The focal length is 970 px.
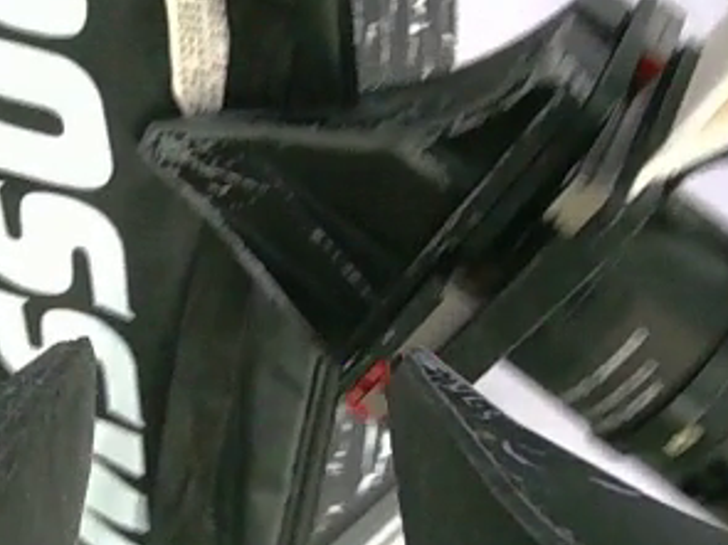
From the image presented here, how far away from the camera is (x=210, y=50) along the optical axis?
0.785 feet

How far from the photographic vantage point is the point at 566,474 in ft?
0.31

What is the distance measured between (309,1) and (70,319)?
134 millimetres

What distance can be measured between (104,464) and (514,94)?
0.20 meters

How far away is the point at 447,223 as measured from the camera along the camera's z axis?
0.21 metres

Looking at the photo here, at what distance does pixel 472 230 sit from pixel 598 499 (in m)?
0.12

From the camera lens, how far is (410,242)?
0.743ft

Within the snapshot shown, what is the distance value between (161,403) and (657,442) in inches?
6.15

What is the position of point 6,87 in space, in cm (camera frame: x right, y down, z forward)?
(-9.7, -5.0, 25.1)

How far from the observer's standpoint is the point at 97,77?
248 millimetres

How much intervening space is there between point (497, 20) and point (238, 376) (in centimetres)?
54.4

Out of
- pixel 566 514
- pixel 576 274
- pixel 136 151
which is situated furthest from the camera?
pixel 136 151

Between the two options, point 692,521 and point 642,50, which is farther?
point 642,50

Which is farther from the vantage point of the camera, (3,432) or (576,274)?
(576,274)

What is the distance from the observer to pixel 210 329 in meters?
0.29

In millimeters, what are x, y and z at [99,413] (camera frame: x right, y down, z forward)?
(-86, 46, 308)

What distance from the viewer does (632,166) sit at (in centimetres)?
18.6

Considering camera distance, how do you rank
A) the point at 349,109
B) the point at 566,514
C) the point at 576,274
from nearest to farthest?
the point at 566,514
the point at 576,274
the point at 349,109

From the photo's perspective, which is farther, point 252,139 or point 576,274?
point 252,139

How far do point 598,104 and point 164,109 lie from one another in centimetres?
11.7

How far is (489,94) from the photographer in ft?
0.67

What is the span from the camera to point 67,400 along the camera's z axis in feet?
0.40

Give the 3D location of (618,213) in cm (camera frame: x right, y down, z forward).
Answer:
(4.6, -1.1, 18.4)
